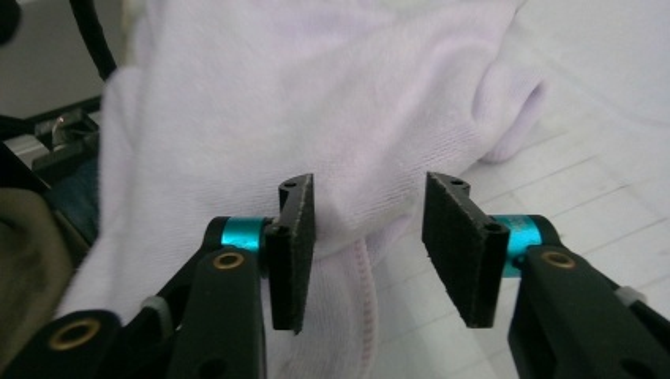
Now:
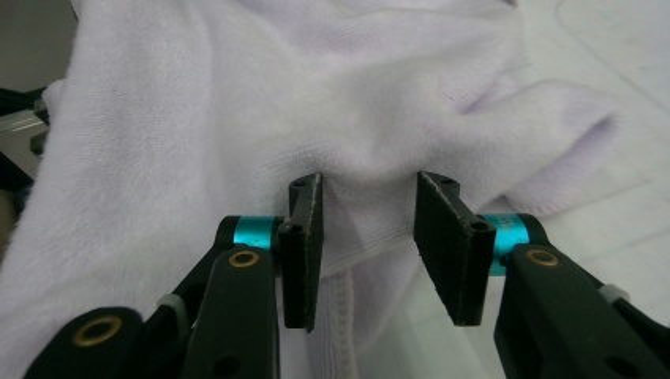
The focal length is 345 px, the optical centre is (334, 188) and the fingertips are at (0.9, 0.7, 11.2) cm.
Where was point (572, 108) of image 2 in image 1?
[514, 84]
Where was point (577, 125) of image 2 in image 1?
[520, 96]
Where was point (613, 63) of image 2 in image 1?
[543, 52]
